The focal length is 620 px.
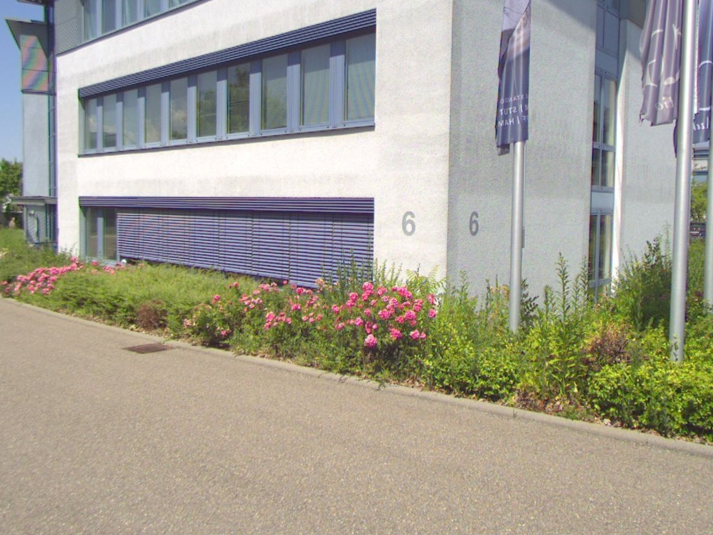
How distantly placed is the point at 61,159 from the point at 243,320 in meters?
14.8

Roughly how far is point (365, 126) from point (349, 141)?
0.46m

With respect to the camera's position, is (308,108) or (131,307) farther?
(308,108)

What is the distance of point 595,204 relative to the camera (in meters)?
14.7

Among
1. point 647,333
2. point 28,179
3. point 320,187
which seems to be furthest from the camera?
point 28,179

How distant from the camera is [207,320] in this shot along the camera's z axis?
7784mm

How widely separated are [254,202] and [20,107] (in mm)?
18715

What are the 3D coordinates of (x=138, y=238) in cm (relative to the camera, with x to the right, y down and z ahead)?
(-595, -77, 1705)

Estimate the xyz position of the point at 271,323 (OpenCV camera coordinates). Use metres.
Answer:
(-1.00, 0.63, 7.38)

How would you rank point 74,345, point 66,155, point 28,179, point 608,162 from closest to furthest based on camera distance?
point 74,345 < point 608,162 < point 66,155 < point 28,179

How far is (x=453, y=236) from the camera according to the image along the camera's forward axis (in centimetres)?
1014

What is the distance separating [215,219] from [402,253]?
5.64m

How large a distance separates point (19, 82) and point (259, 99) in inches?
728

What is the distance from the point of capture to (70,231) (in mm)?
19823

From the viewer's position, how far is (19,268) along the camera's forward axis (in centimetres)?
1410

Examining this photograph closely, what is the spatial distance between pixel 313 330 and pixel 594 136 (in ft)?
31.8

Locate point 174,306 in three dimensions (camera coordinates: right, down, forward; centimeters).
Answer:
(-257, 52, 885)

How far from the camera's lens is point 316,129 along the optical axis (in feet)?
39.2

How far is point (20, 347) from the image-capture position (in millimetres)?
7751

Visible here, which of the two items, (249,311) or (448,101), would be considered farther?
(448,101)

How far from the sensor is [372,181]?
1107 centimetres

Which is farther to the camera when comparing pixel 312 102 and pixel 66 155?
pixel 66 155

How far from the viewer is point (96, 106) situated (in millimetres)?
18456
